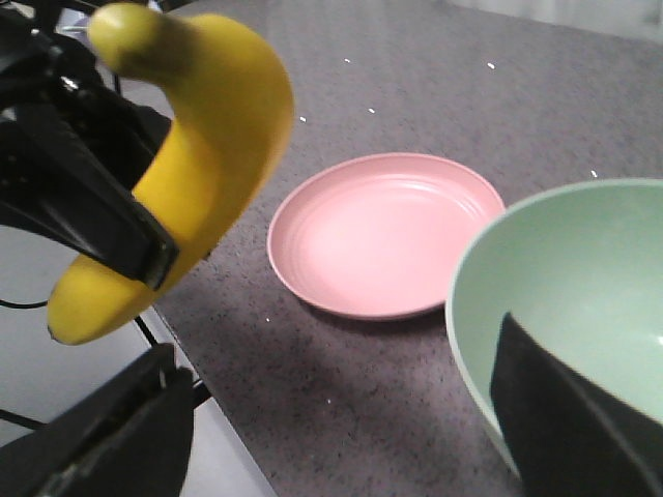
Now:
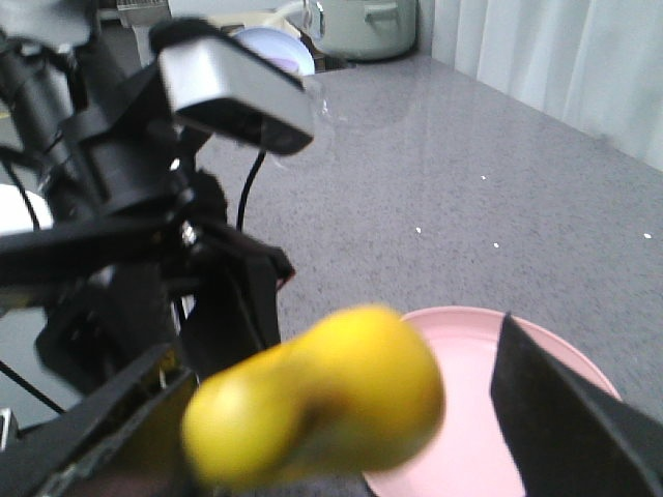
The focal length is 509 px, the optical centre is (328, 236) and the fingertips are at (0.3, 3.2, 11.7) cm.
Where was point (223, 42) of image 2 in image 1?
out of view
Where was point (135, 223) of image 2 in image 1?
[21, 81]
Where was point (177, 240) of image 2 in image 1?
[62, 92]
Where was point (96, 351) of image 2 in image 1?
[32, 195]
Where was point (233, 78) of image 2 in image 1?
out of view
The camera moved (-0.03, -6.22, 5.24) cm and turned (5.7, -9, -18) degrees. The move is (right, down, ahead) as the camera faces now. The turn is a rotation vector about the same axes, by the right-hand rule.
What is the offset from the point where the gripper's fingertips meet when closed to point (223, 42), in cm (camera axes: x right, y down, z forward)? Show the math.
Same point in image 1: out of view, so can't triangulate
Depth ≈ 17.2 cm
Right of the camera = (x - centre x) * depth / focal length = (223 - 328) * 17.2 / 509 = -3.5 cm
Down from the camera = (y - centre y) * depth / focal length = (42 - 236) * 17.2 / 509 = -6.6 cm
Offset = (right, down, depth) - fingertips = (-3.5, -6.6, 17.2) - (0.3, 3.2, 11.7) = (-3.8, -9.8, 5.5) cm
Would the fingertips close on that exact spot? no
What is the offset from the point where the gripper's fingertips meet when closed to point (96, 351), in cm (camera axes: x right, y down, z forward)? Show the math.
Same point in image 1: (32, 195)
Lens distortion: small
Without the rotation = (32, 195) rotated by (-5.7, 9, 18) degrees = (149, 176)
Parallax in y = 176 - 351 = -175 px
Pixels from centre = 176 - 236 = -60 px
Depth = (focal length * move down - pixels from centre * move ahead) / parallax = (509 * (-6.22) - (-60) * 5.24) / (-175) = (-3165.98 - (-314.4)) / (-175) = -2851.58 / (-175) = 16.3 cm
Right of the camera ≈ -7.3 cm
Down from the camera ≈ 3.6 cm
Offset = (right, down, depth) - fingertips = (-7.3, 3.6, 16.3) - (0.3, 3.2, 11.7) = (-7.6, 0.4, 4.6) cm
Would the fingertips close on that exact spot? no
